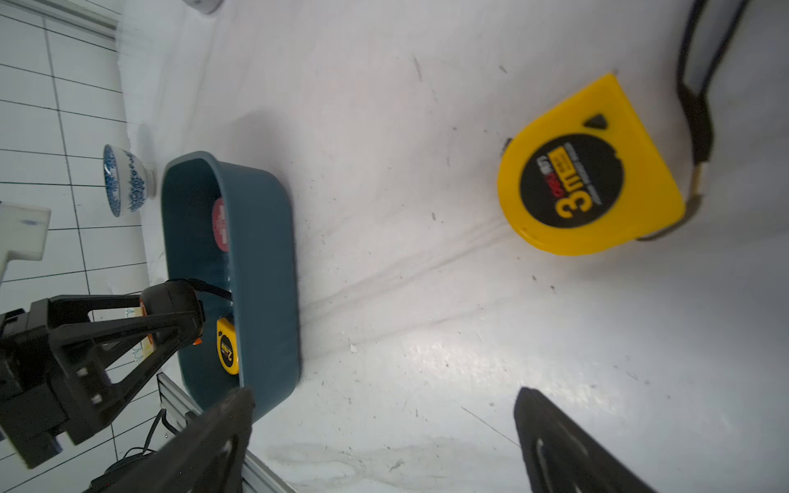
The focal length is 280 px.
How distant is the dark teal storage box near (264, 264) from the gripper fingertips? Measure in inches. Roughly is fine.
About 7 inches straight-line.
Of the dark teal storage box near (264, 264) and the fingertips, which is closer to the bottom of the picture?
The fingertips are closer to the bottom edge than the dark teal storage box near (264, 264).
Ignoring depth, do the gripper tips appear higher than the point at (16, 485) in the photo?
Yes.
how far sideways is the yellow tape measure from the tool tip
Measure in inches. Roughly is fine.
My estimate is 3 inches right.
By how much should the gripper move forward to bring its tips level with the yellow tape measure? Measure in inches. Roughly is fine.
Around 2 inches forward.
